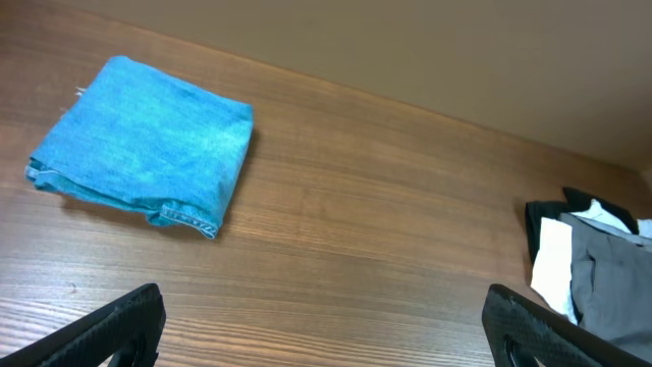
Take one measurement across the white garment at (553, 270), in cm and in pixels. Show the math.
Actual span: about 6.6 cm
Edge pixels: (533, 272), (570, 270)
Span in the image = sqrt((570 - 533)^2 + (272 - 270)^2) = 37 px
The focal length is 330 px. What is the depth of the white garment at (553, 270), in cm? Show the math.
Distance from the camera = focal length * actual span / span in the image = 330 * 6.6 / 37 = 58.9 cm
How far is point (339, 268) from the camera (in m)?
0.49
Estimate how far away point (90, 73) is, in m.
0.53
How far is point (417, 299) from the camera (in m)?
0.50
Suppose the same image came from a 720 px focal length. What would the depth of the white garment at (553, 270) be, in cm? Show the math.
Distance from the camera = focal length * actual span / span in the image = 720 * 6.6 / 37 = 128.4 cm
